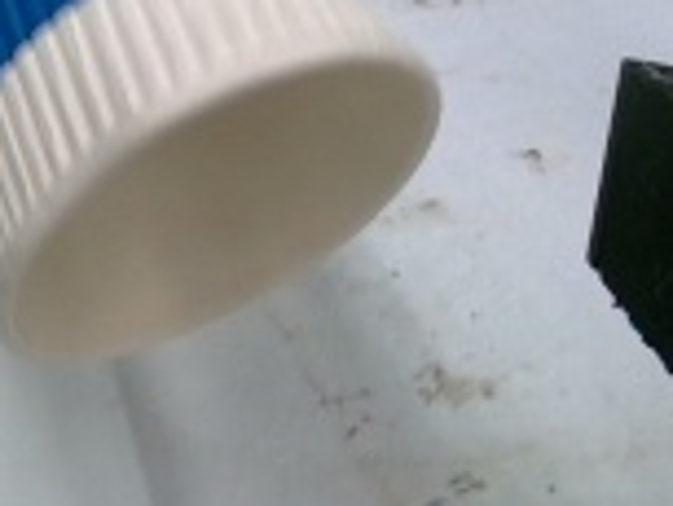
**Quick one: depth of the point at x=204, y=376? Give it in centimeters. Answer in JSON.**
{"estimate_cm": 26.3}

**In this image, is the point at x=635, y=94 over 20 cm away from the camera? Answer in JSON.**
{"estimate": false}

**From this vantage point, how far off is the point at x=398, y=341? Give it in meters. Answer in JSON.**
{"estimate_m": 0.280}

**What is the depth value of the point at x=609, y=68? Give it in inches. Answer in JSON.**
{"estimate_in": 15.9}

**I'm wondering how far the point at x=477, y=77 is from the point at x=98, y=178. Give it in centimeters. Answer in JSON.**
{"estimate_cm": 29.4}

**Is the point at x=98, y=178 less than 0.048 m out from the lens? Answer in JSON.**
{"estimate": false}

